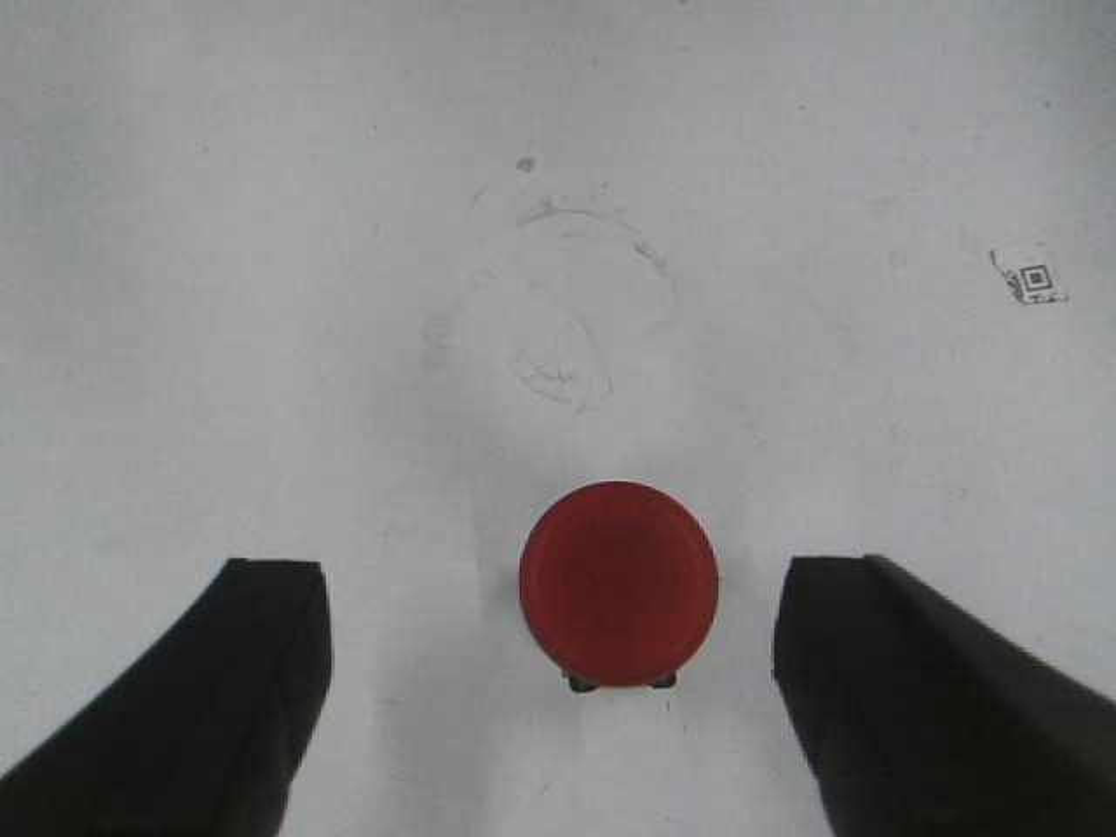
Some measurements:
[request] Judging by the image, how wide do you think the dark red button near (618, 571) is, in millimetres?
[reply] 40 mm
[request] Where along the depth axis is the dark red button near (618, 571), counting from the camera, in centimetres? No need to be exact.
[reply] 17 cm
